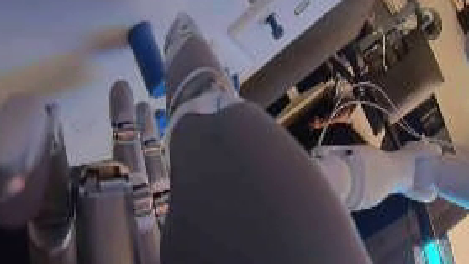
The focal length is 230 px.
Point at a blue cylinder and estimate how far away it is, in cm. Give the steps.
Location: (145, 47)
Edges: (136, 24), (162, 95)
Size in pixels = √((162 - 136)² + (95 - 24)²) = 76 px
Real size ≈ 4.4 cm
Distance = focal length × real size / size in pixels = 230 × 4.4 / 76 = 13.3 cm
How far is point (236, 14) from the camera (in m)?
0.197
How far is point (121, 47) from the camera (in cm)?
15.3
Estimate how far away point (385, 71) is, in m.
1.179
